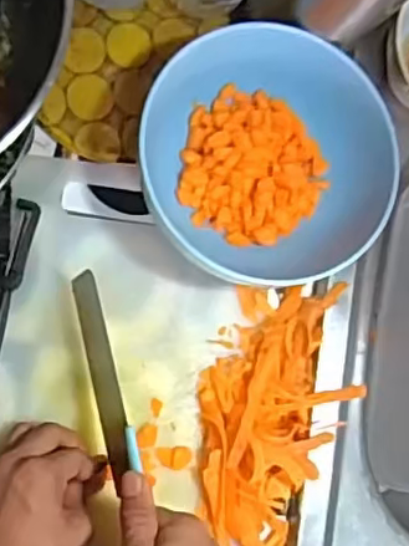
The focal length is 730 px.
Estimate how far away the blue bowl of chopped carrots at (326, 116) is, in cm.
50.6
